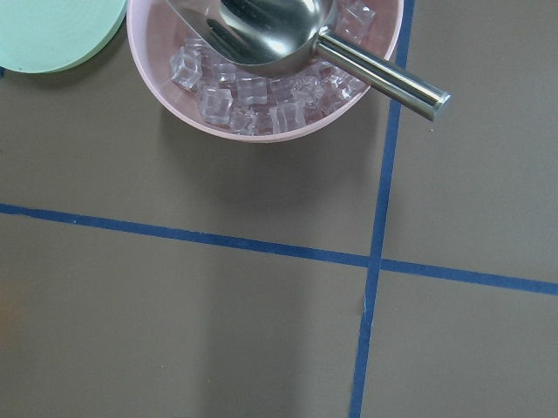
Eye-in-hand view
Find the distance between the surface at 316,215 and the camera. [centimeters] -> 36.9 cm.
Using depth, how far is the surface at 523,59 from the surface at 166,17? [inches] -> 12.4 in.
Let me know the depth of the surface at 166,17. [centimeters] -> 33.6 cm.
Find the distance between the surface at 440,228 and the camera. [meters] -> 0.356 m.
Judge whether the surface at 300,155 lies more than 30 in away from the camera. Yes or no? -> No.
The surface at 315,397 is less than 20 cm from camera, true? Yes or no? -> No.
